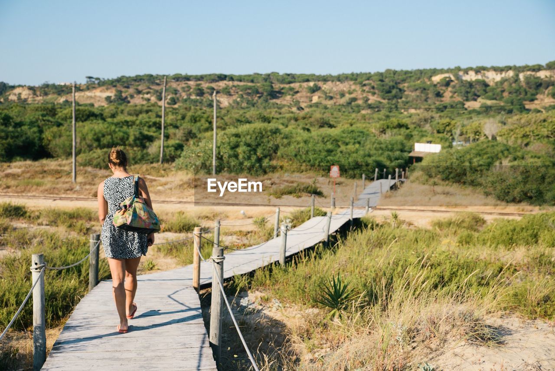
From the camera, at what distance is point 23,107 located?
45.7 metres

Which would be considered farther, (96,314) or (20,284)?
(20,284)

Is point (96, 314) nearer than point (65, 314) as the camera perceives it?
Yes

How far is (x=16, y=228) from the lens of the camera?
13258mm

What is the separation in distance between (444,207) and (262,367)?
19.9 meters

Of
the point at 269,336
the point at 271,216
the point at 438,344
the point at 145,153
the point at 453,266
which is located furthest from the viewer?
the point at 145,153

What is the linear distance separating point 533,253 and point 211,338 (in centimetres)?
740

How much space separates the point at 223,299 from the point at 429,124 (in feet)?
182

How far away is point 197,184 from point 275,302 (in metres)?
19.4

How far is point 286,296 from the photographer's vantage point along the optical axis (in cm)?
709

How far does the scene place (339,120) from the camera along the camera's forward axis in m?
56.9

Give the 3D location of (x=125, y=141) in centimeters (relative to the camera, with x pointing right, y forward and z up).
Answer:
(-1237, 3625, 354)

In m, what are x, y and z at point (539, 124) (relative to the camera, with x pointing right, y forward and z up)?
(21.91, 37.34, 5.09)

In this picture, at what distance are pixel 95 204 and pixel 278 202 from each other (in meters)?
8.71

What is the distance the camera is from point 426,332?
512 centimetres

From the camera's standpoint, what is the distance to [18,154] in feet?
105

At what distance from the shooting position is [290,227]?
13.3 meters

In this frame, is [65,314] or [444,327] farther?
[65,314]

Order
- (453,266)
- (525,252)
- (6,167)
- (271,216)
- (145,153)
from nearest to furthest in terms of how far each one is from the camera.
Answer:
(453,266)
(525,252)
(271,216)
(6,167)
(145,153)

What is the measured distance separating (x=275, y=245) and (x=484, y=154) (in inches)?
895

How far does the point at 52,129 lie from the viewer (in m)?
34.5

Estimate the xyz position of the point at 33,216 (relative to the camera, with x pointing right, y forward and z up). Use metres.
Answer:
(-8.38, 15.31, -1.08)

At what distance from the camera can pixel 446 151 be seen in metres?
30.1
